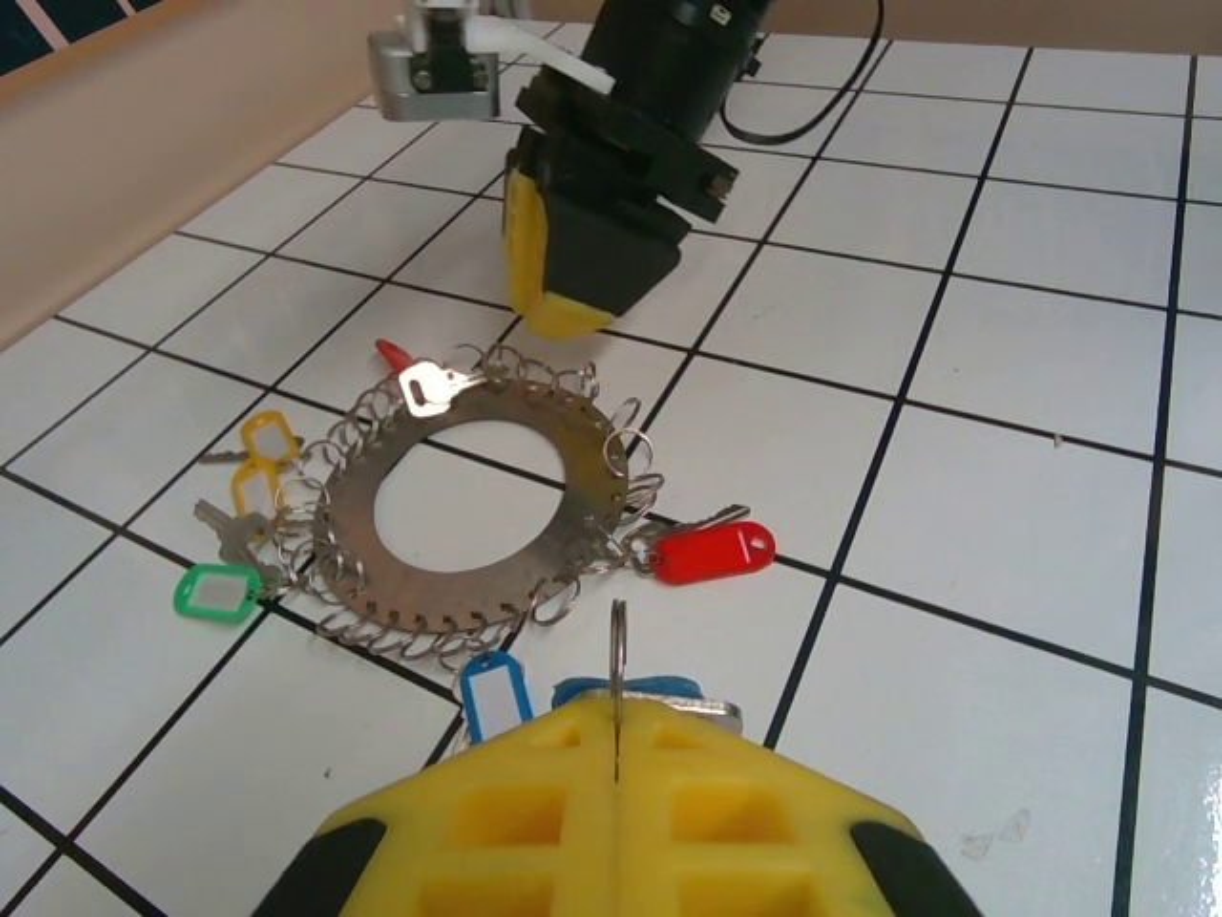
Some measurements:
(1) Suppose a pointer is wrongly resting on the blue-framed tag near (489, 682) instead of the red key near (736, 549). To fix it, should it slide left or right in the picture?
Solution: Right.
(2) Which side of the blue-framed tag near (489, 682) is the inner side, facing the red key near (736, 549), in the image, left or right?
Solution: Right.
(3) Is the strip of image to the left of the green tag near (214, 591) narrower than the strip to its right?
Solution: Yes.
